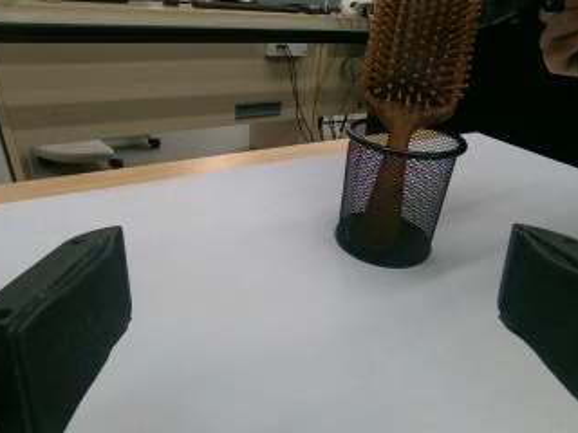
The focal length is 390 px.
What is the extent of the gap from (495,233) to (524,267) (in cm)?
32.4

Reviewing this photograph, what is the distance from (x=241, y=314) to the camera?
256 mm

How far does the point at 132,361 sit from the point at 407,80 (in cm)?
27.8

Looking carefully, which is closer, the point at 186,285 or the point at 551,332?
the point at 551,332

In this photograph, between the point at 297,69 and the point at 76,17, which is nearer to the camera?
the point at 76,17

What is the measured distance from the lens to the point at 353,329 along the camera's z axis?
9.97 inches

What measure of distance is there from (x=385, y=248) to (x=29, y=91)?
50.26 inches

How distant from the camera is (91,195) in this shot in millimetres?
380

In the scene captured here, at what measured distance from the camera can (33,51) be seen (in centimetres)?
110.9

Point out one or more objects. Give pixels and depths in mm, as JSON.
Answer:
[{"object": "cup", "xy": [398, 192], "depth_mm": 287}]

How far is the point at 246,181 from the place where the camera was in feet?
1.437

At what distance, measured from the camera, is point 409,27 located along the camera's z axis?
0.307 m

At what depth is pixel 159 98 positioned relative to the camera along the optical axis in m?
1.373

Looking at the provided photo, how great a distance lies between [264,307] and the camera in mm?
264

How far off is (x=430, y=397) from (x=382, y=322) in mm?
58

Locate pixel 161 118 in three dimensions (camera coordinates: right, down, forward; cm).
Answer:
(-46.8, -36.1, 141.4)

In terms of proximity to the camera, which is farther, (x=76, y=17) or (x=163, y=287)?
(x=76, y=17)

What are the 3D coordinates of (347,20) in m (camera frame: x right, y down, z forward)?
(0.225, -0.758, 1.520)
